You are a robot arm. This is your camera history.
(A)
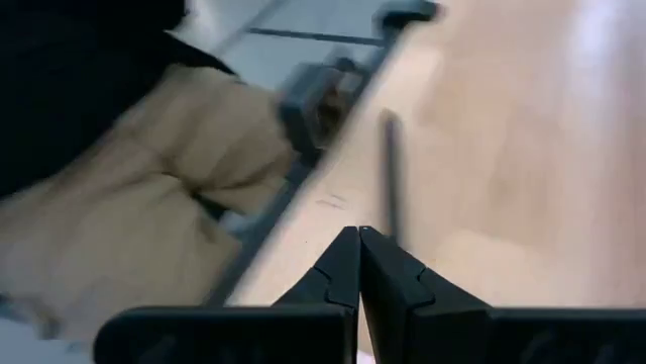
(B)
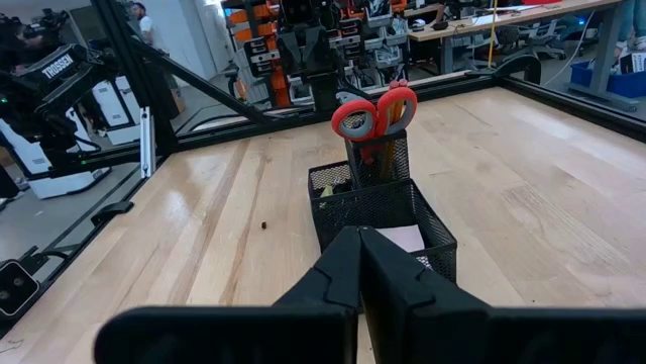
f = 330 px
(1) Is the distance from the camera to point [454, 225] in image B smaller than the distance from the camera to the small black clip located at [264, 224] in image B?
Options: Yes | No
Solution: Yes
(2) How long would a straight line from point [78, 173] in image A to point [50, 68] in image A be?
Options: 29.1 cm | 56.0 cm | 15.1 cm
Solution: 15.1 cm
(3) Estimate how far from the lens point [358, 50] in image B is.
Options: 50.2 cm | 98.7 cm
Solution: 50.2 cm
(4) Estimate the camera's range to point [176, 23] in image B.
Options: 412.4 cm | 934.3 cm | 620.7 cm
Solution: 412.4 cm
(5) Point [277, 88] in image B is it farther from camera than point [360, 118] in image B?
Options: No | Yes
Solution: Yes
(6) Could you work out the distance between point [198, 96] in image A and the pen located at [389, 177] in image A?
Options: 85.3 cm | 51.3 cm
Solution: 51.3 cm
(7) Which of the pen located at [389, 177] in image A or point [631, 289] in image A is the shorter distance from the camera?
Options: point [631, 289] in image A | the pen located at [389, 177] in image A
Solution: point [631, 289] in image A
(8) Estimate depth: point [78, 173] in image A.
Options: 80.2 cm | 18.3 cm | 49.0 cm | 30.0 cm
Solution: 49.0 cm
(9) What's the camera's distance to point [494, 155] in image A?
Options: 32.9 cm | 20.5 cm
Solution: 20.5 cm
